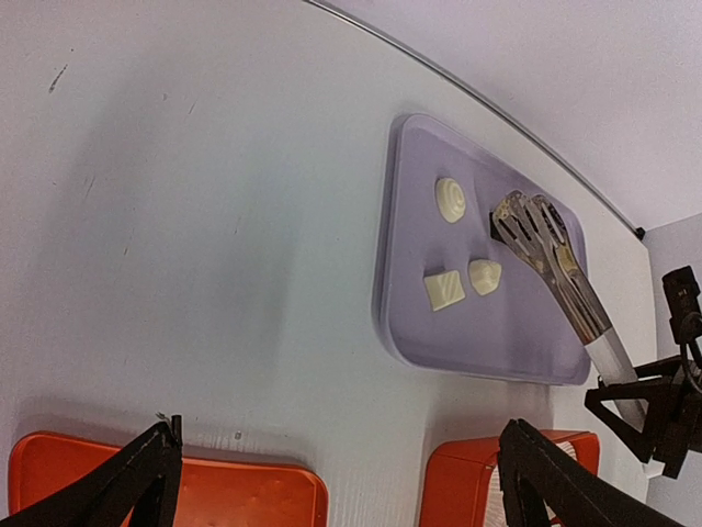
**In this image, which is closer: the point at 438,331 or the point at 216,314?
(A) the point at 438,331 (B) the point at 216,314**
(B) the point at 216,314

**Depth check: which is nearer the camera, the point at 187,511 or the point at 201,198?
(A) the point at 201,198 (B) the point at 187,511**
(B) the point at 187,511

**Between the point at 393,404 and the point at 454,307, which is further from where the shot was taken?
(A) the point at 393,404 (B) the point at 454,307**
(B) the point at 454,307

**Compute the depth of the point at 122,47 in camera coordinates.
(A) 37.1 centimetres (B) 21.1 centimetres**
(B) 21.1 centimetres

